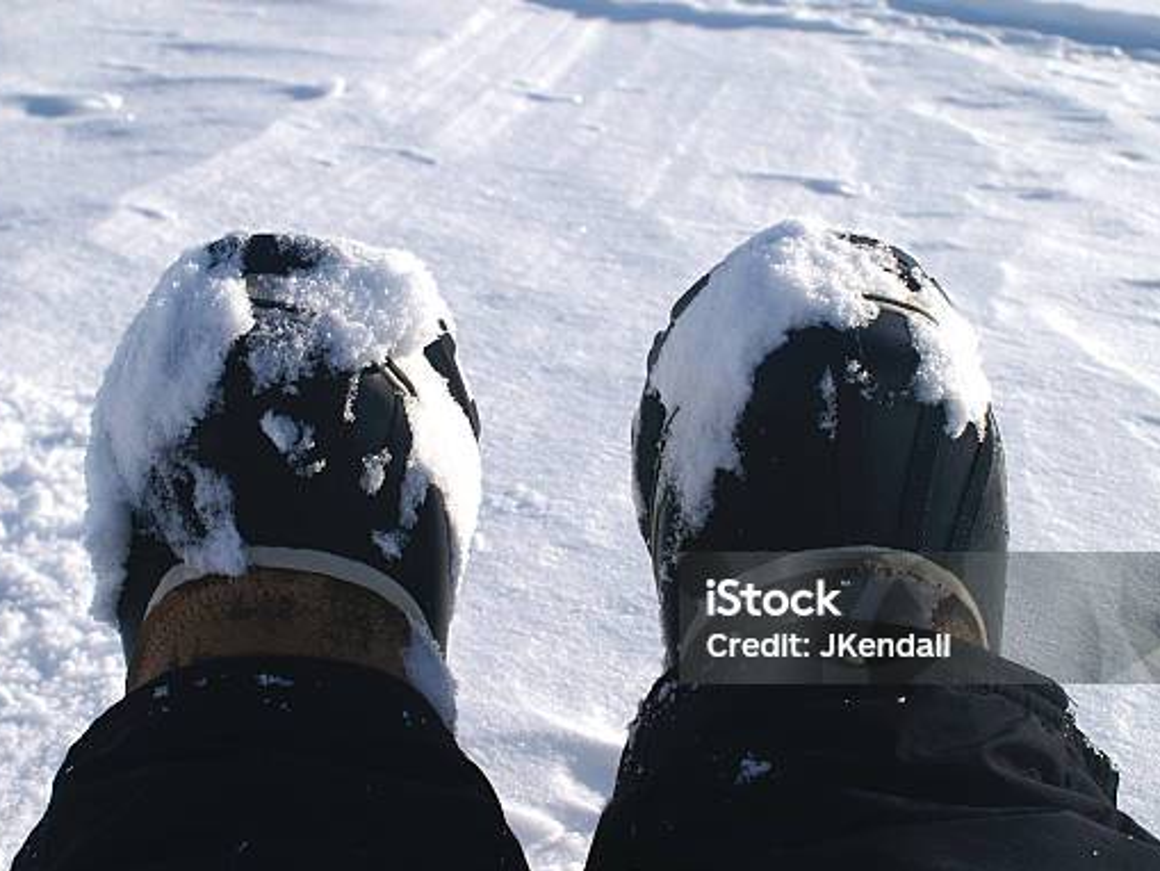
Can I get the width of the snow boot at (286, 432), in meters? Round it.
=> About 0.14 meters across.
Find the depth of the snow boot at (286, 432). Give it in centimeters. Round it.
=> Maybe 73 centimeters.
